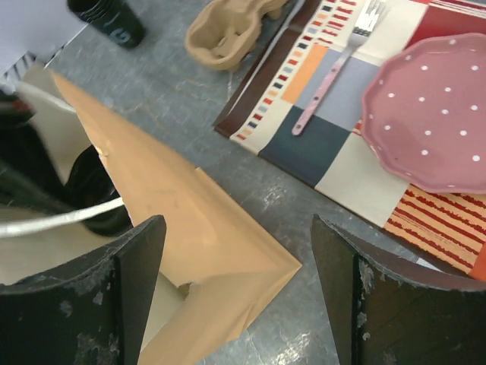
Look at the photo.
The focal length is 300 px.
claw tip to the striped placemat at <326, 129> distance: 294 mm
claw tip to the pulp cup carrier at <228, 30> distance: 427 mm
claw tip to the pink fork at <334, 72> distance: 340 mm
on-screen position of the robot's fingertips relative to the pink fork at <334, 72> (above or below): below
